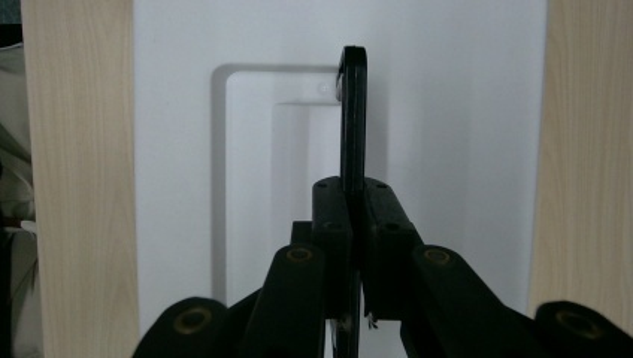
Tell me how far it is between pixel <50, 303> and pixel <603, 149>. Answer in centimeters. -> roughly 56.4 centimeters
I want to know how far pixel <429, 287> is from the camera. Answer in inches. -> roughly 2.4 inches
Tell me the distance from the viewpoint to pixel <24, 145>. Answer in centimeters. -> roughly 35.2 centimeters
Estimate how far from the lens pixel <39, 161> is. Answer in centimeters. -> roughly 28.3 centimeters
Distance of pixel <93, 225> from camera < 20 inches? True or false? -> true
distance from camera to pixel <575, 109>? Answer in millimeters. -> roughly 331 millimeters
